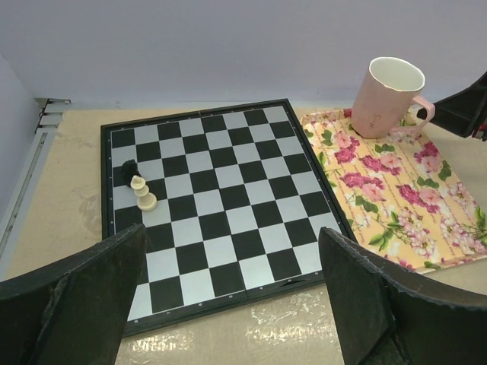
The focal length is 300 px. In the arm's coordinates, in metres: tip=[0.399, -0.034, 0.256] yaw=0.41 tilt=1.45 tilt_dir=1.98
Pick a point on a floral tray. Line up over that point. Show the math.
Floral tray: pixel (409, 209)
Spot straight below the gripper: (231, 322)
Offset right in the image ≈ 0.259 m
Offset up in the image ≈ 0.155 m
Image right, in the arm's axes = (cos(yaw), sin(yaw)) = (cos(0.41), sin(0.41)) = (0.917, 0.399)
Image up, in the arm's axes = (-sin(yaw), cos(yaw)) = (-0.399, 0.917)
Move = offset right × image right + offset up × image up = 0.259 × (0.917, 0.399) + 0.155 × (-0.399, 0.917) = (0.176, 0.245) m
Goal = tip + move = (0.399, -0.034) + (0.176, 0.245) = (0.575, 0.211) m
Distance to move = √(0.176² + 0.245²) = 0.302 m
Already lined up (within 0.02 m)? 0.302 ≥ 0.02, so no
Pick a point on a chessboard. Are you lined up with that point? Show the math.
Chessboard: pixel (233, 175)
Spot straight below the gripper: (231, 322)
Offset right in the image ≈ -0.002 m
Offset up in the image ≈ 0.193 m
Image right, in the arm's axes = (cos(yaw), sin(yaw)) = (cos(0.41), sin(0.41)) = (0.917, 0.399)
Image up, in the arm's axes = (-sin(yaw), cos(yaw)) = (-0.399, 0.917)
Move = offset right × image right + offset up × image up = -0.002 × (0.917, 0.399) + 0.193 × (-0.399, 0.917) = (-0.079, 0.176) m
Goal = tip + move = (0.399, -0.034) + (-0.079, 0.176) = (0.320, 0.142) m
Distance to move = √((-0.079)² + 0.176²) = 0.193 m
Lined up (within 0.02 m)? 0.193 ≥ 0.02, so no
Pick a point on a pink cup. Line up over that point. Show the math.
Pink cup: pixel (384, 106)
Spot straight below the gripper: (231, 322)
Offset right in the image ≈ 0.218 m
Offset up in the image ≈ 0.279 m
Image right, in the arm's axes = (cos(yaw), sin(yaw)) = (cos(0.41), sin(0.41)) = (0.917, 0.399)
Image up, in the arm's axes = (-sin(yaw), cos(yaw)) = (-0.399, 0.917)
Move = offset right × image right + offset up × image up = 0.218 × (0.917, 0.399) + 0.279 × (-0.399, 0.917) = (0.089, 0.343) m
Goal = tip + move = (0.399, -0.034) + (0.089, 0.343) = (0.488, 0.309) m
Distance to move = √(0.089² + 0.343²) = 0.354 m
Already lined up (within 0.02 m)? 0.354 ≥ 0.02, so no
